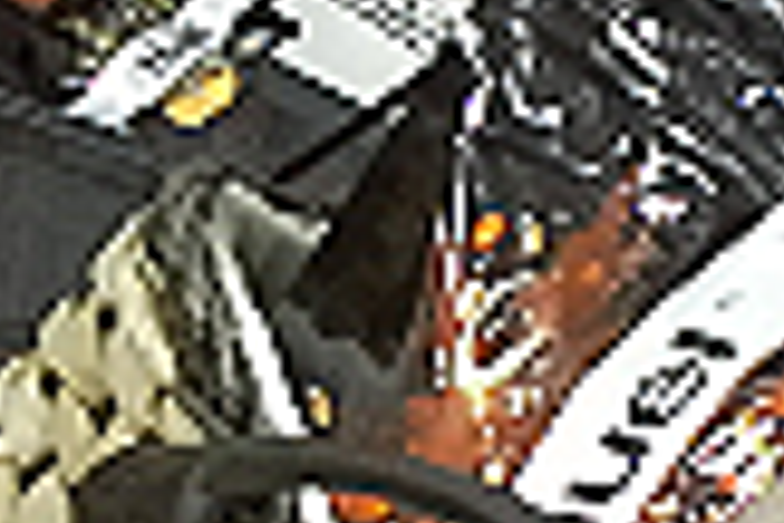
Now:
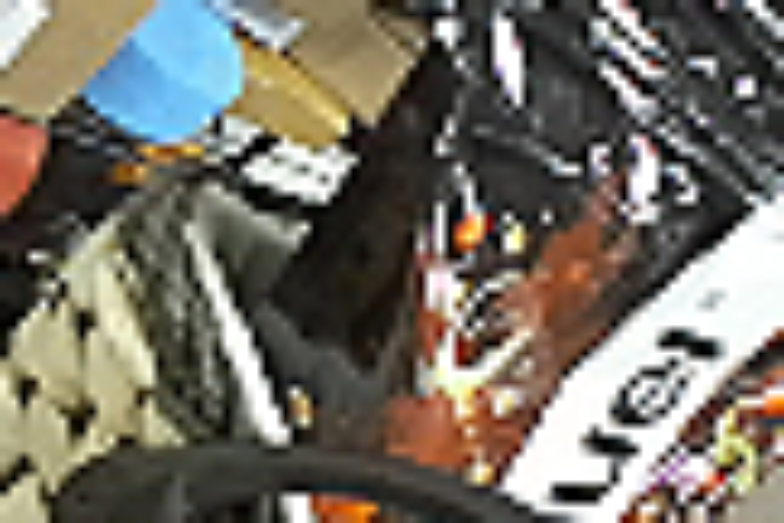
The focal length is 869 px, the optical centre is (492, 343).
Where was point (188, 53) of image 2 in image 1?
out of view
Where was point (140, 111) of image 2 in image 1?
out of view
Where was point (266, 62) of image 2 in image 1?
out of view
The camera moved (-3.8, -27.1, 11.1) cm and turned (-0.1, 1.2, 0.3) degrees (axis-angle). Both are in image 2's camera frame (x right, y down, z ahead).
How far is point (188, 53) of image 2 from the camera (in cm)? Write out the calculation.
In image 1: out of view, so can't triangulate
Depth by eye ≈ 63.3 cm
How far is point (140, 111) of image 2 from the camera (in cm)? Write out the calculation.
In image 1: out of view, so can't triangulate
Depth by eye ≈ 62.4 cm
